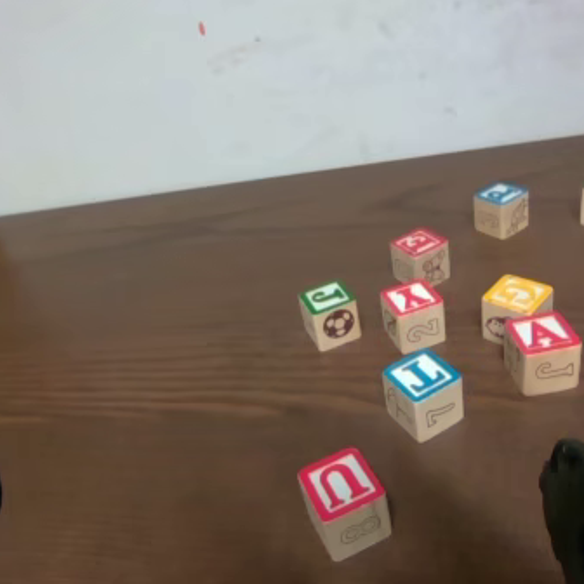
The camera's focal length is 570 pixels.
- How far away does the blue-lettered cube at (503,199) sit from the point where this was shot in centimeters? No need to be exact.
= 42
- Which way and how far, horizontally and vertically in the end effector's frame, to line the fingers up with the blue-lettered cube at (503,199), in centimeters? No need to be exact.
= right by 18 and down by 6
